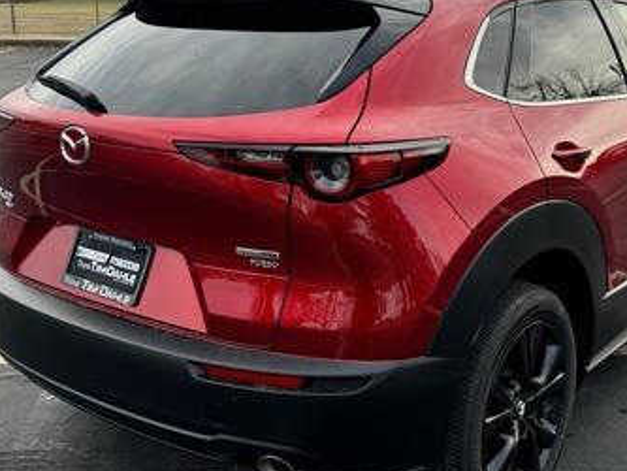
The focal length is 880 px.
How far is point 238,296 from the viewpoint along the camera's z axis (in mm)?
2281

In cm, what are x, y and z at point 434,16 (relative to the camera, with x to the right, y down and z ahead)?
(35, -64, 254)

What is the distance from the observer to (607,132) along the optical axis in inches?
116

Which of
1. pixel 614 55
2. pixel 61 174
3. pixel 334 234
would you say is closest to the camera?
pixel 334 234

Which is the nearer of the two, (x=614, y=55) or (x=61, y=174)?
(x=61, y=174)

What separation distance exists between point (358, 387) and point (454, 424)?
1.18ft

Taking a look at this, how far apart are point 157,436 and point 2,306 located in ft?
2.46

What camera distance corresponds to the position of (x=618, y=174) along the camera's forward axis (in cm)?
298

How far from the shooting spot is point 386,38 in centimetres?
240

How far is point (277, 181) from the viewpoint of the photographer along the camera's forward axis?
2.16 meters

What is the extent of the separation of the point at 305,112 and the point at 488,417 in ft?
3.50

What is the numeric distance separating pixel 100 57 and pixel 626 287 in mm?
1992

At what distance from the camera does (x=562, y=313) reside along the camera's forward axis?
273 centimetres

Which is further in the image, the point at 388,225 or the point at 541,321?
the point at 541,321

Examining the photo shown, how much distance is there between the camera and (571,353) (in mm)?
2845

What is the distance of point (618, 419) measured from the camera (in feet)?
11.1

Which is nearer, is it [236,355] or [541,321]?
[236,355]

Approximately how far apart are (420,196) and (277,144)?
0.39 metres

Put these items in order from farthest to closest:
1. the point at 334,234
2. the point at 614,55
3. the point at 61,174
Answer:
the point at 614,55
the point at 61,174
the point at 334,234

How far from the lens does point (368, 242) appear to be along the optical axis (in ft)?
7.04

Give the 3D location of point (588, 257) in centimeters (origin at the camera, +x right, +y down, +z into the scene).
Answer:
(90, 7, 281)

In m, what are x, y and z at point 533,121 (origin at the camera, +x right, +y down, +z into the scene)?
(0.67, -0.35, 2.64)

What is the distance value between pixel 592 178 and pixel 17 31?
91.6 ft
